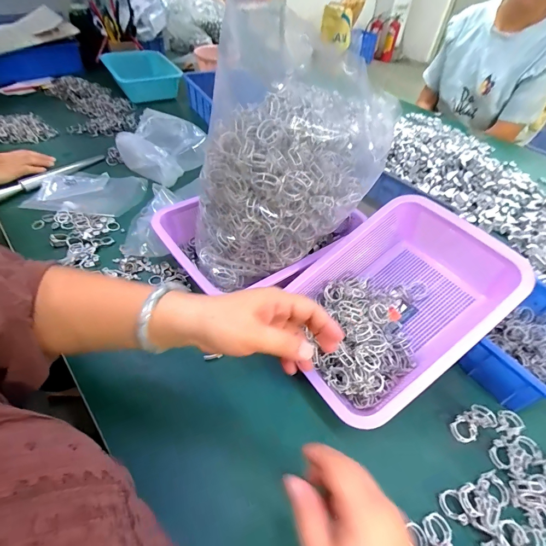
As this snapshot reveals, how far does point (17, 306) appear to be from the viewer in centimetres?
27.0

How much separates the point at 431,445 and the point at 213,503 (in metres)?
0.256

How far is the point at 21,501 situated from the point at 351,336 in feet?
1.025

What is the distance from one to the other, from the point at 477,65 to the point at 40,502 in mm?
1379

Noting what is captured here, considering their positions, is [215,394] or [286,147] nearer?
[286,147]

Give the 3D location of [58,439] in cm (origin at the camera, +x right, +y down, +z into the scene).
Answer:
(-15.5, 12.1, 23.5)

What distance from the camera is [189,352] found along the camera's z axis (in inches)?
16.66

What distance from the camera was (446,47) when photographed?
3.482 feet

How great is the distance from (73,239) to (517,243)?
2.590 feet

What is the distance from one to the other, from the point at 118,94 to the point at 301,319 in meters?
0.902

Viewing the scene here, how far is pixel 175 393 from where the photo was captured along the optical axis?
0.412 m

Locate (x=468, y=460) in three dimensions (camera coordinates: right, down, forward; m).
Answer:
(0.219, 0.210, 0.364)

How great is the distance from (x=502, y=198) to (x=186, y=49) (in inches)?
48.17

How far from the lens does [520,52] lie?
0.931 meters

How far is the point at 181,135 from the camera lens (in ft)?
2.347

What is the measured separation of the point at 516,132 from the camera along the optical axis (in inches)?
40.01

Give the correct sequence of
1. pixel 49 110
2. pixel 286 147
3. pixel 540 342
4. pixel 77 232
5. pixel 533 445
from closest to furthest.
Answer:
1. pixel 286 147
2. pixel 533 445
3. pixel 540 342
4. pixel 77 232
5. pixel 49 110

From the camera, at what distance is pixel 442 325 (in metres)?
0.417

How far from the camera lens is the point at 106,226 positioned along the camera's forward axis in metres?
0.567

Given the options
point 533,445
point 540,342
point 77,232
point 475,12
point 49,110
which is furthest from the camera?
point 475,12

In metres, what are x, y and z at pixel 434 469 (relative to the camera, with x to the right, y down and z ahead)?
(0.178, 0.218, 0.359)

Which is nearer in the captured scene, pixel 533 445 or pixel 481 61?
pixel 533 445

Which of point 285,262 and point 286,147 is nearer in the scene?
point 286,147
